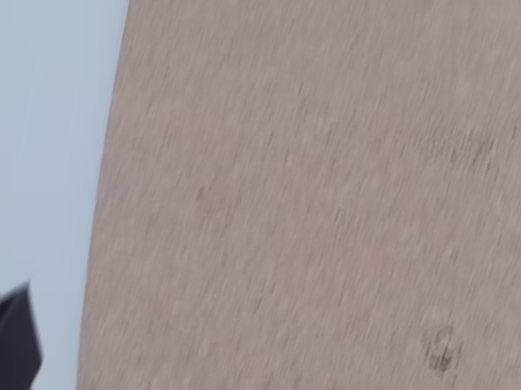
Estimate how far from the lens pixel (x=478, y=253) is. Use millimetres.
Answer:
255 mm
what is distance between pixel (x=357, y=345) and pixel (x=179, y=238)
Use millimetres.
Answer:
68 mm
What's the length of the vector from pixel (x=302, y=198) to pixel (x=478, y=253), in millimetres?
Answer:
62 mm
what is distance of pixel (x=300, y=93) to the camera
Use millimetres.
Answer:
272 mm
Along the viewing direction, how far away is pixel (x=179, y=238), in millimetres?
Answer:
259 mm
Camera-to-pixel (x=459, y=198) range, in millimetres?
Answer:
260 mm
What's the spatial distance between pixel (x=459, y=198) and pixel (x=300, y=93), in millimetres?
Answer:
67 mm
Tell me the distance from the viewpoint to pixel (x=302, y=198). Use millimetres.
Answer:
262 mm
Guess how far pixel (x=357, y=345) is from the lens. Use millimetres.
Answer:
248 mm
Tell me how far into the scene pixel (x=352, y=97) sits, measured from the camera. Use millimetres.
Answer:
271 mm
